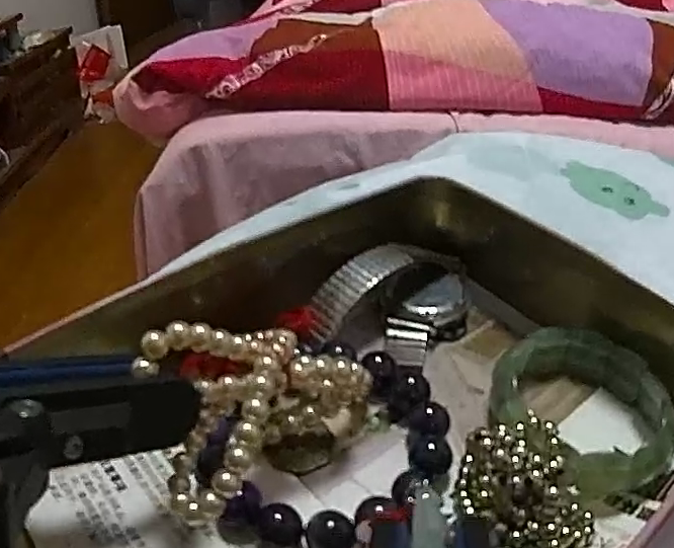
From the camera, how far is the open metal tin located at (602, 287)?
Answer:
0.7 ft
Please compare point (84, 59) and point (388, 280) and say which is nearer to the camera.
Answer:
point (388, 280)
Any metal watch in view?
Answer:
yes
